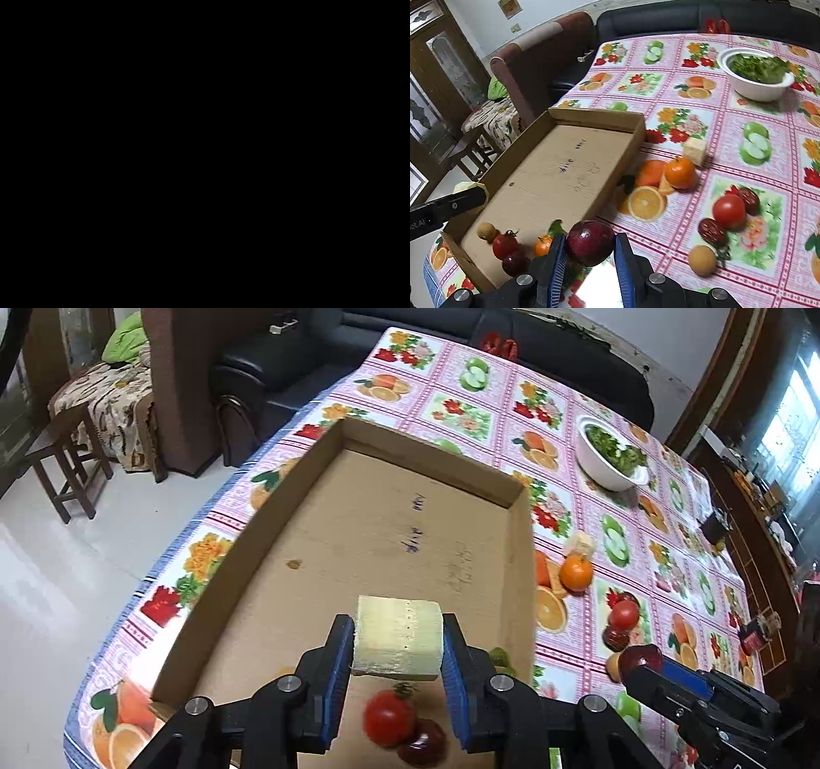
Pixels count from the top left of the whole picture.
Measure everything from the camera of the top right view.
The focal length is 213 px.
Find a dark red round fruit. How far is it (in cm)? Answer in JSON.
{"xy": [591, 248], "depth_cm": 11.3}
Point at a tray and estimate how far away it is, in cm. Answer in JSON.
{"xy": [600, 116], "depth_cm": 33.4}
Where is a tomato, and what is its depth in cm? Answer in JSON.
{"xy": [728, 212], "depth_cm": 16.4}
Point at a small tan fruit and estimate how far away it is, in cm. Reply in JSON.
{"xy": [486, 231], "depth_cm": 26.5}
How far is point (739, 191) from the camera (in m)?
0.18
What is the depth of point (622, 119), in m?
0.31
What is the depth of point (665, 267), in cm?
18.3
